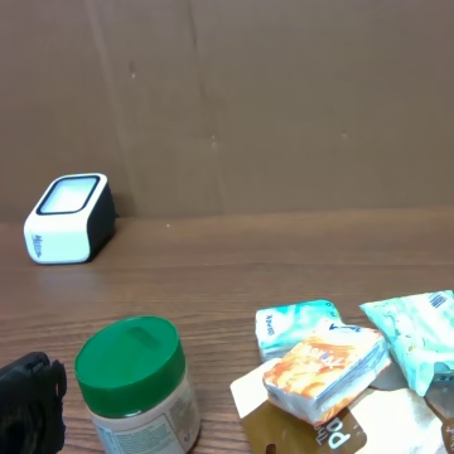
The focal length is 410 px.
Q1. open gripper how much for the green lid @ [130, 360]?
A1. About 6 centimetres

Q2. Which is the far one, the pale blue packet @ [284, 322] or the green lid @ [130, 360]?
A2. The pale blue packet

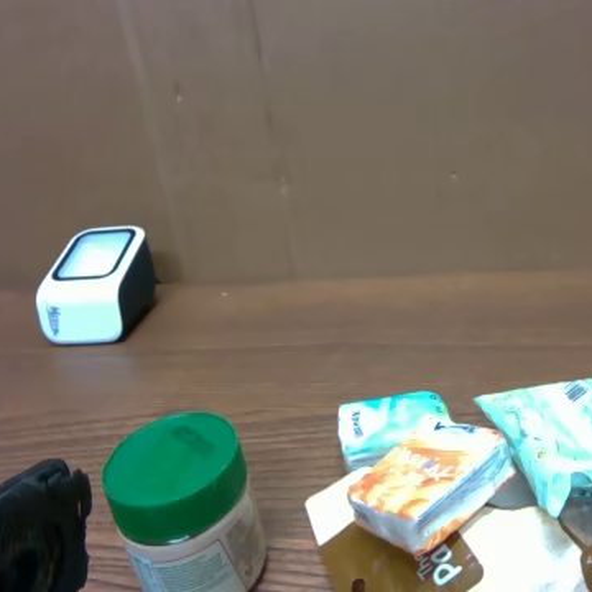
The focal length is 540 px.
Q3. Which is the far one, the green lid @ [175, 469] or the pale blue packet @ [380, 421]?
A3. The pale blue packet

